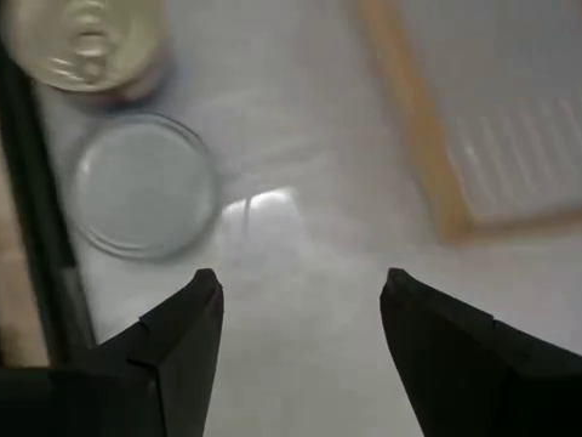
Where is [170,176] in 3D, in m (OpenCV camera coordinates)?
(-0.081, -0.028, 0.258)

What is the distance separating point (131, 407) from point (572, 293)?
314mm

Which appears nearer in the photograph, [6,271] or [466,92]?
[6,271]

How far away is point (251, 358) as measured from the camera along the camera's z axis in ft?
0.811

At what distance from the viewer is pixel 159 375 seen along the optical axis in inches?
2.31

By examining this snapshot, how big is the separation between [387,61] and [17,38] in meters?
0.237

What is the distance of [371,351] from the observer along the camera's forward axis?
25.7cm

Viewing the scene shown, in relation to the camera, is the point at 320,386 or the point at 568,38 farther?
the point at 568,38

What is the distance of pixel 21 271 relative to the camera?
0.236 meters

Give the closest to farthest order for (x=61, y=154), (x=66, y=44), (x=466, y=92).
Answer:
(x=66, y=44), (x=61, y=154), (x=466, y=92)

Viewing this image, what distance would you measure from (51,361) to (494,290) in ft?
0.938

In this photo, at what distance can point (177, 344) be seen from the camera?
0.217 ft

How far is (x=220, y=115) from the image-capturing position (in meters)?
0.267

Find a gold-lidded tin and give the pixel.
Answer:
(86, 44)

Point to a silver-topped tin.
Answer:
(142, 183)

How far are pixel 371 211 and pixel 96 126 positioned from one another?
0.195 meters

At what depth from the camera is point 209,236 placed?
255 mm

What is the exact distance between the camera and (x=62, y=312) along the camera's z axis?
228 mm

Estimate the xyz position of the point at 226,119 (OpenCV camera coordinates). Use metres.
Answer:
(-0.045, -0.068, 0.267)
